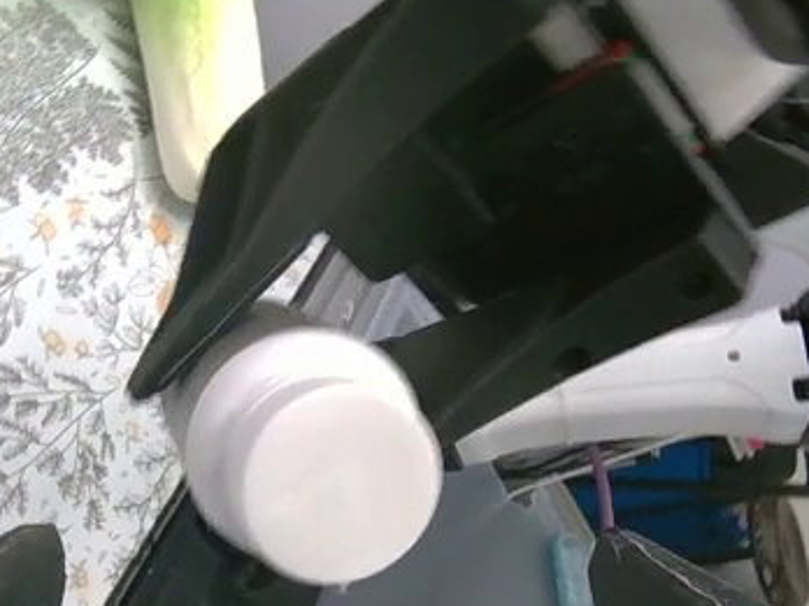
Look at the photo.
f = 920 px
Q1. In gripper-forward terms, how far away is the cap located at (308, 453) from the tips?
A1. Roughly 2.4 centimetres.

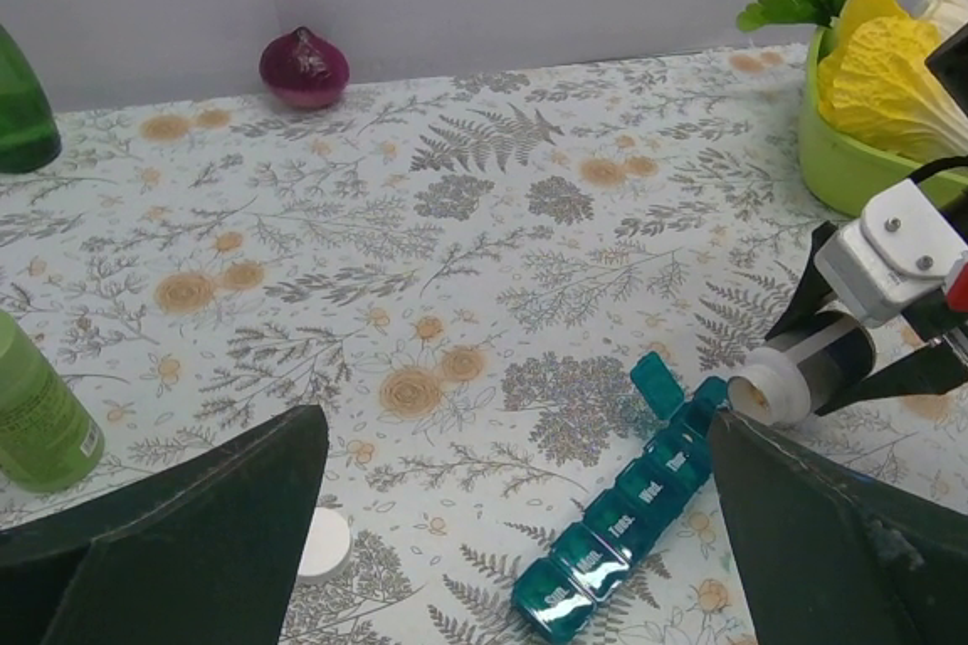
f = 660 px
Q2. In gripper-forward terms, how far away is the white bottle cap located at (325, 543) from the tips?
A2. Roughly 6.2 centimetres.

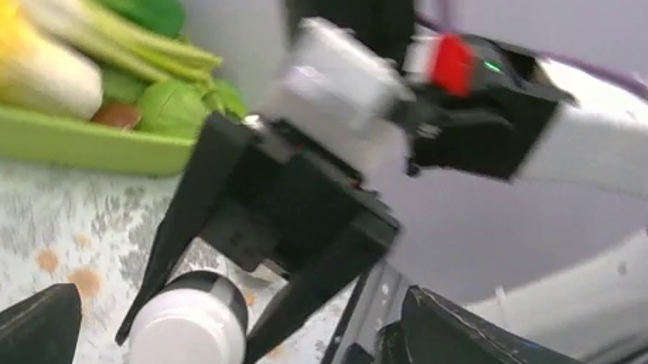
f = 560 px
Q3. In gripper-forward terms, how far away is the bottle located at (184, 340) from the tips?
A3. Roughly 2.3 centimetres.

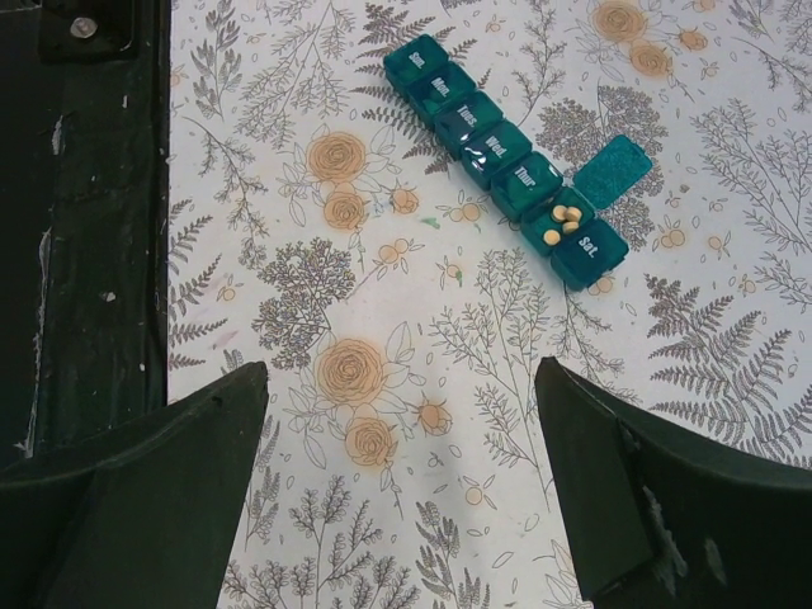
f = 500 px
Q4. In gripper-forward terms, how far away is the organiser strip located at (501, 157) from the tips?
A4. Roughly 18.8 centimetres.

